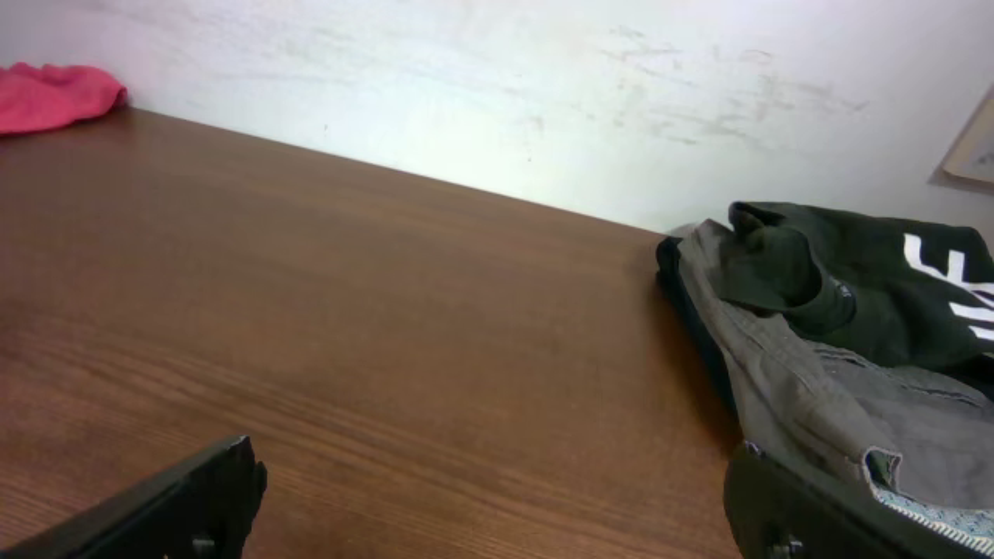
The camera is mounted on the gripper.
Should a centred tool travel towards or away from the right side of the frame to grab the black garment at pixel 878,284?
=> Towards
To slide the grey garment at pixel 836,410 toward the centre of the photo, which side of it should you push on, right or left?
=> Right
Suppose the image is cut down the middle and the two halves trade places. Would the part of the grey garment at pixel 836,410 then sit in the left-hand half?
=> Yes
